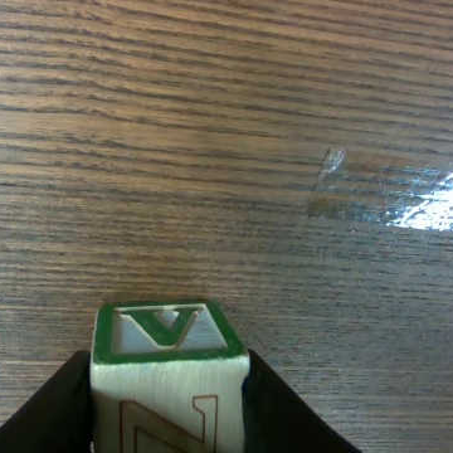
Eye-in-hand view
- gripper aim correction toward the pale apple-marked cube seen at (x=169, y=370): 0.1 centimeters right; 1.6 centimeters up.
